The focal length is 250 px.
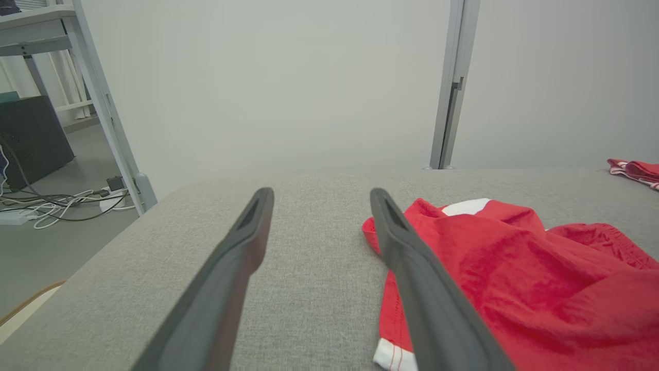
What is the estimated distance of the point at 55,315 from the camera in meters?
0.243

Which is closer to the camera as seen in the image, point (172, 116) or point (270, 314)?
point (270, 314)

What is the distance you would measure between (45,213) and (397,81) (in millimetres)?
1697

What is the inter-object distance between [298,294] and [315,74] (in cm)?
60.2

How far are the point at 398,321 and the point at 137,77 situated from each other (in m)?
0.915

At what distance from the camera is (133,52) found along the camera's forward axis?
697 mm

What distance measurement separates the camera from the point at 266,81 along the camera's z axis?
71.2 centimetres

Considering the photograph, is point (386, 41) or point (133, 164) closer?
point (386, 41)

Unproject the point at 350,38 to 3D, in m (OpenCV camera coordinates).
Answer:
(0.059, -0.366, 0.650)

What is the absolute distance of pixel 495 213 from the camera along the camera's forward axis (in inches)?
10.63

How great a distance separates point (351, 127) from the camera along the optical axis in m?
0.755

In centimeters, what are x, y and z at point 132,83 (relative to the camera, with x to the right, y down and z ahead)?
(-58.6, -28.9, 73.8)

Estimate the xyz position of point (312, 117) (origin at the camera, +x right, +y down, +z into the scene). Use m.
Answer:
(-0.047, -0.185, 0.750)

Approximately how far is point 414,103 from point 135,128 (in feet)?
2.871

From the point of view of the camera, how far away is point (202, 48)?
26.85 inches

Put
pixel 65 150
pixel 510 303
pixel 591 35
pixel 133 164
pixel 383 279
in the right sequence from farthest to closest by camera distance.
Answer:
pixel 65 150
pixel 133 164
pixel 591 35
pixel 383 279
pixel 510 303

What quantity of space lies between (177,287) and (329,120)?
0.589 m

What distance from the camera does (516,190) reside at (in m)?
0.389

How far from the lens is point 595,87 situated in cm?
66.1

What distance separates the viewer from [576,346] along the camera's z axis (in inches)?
6.88

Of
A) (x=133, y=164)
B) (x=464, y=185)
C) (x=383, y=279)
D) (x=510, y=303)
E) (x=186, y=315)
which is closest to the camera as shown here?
(x=186, y=315)

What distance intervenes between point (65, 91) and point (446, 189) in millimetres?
3840

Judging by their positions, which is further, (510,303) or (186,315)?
(510,303)
